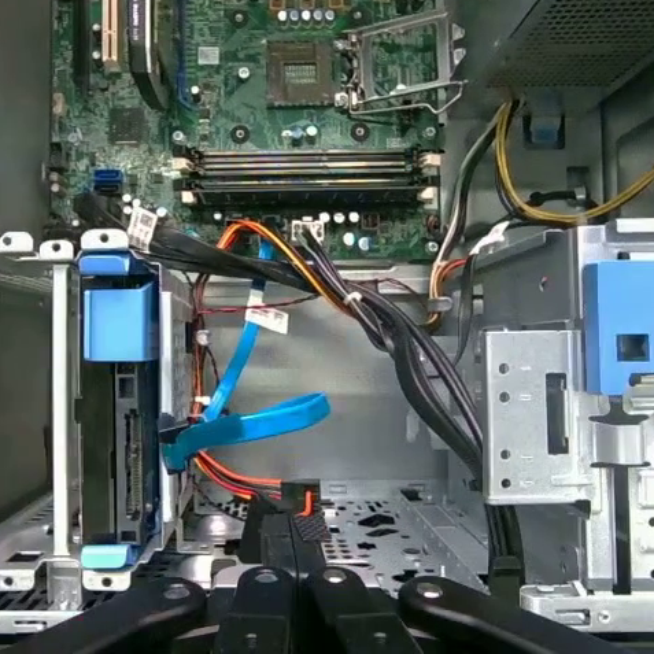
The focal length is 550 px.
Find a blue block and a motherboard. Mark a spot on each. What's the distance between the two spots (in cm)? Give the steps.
Blue block: at (640, 303), depth ≈ 18.1 cm
Motherboard: at (202, 106), depth ≈ 34.1 cm
Offset across the image ≈ 21.0 cm
Depth offset = 34.1 − 18.1 = 16.0 cm
Straight-line distance = √(offset across the image² + depth offset²) = √(21.0² + 16.0²) = 26.4 cm
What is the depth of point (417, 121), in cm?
33.6
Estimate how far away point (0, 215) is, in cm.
26.0
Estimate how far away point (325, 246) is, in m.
0.34
